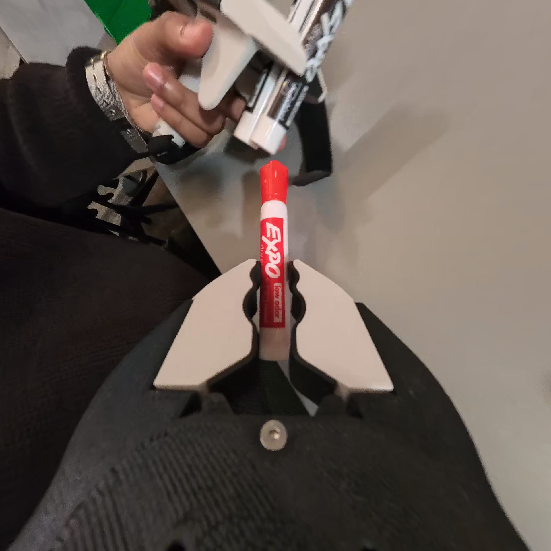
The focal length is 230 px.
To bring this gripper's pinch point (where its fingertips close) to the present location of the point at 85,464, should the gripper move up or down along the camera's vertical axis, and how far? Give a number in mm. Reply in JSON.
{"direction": "down", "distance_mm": 47}

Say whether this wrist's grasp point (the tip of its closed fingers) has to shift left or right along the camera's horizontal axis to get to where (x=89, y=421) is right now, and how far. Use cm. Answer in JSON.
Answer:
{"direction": "left", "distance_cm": 4.4}

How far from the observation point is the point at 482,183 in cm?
13.7

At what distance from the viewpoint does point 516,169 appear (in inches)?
5.14

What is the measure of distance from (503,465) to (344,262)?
0.13m

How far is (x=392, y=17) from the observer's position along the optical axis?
18.4 cm

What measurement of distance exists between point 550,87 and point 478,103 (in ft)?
0.10

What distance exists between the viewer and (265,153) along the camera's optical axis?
0.722 feet

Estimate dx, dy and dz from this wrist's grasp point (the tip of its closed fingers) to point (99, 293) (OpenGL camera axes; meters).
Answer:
(-0.156, -0.023, -0.059)

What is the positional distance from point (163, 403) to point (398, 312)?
0.447 ft

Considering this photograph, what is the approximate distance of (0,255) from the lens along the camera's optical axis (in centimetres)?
17.7

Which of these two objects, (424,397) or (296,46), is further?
(296,46)

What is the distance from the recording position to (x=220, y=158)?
0.25m

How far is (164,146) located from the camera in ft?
0.64

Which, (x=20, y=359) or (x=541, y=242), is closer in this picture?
(x=541, y=242)

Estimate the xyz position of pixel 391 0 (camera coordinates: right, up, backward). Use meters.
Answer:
(0.094, 0.223, -0.188)

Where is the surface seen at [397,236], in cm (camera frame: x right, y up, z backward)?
(8.1, 2.6, -15.3)

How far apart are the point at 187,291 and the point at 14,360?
0.404 feet

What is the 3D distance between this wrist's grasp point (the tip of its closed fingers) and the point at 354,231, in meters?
0.07

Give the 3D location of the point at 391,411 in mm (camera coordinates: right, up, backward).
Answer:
(30, -35, -59)

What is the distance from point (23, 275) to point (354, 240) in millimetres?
258

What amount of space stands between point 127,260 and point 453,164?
292mm

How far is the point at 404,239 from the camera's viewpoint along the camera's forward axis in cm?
15.1

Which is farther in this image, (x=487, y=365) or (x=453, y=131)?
(x=453, y=131)

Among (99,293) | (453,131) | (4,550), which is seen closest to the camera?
(4,550)

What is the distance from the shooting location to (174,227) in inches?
52.55

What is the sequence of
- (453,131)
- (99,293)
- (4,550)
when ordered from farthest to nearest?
(99,293) → (453,131) → (4,550)
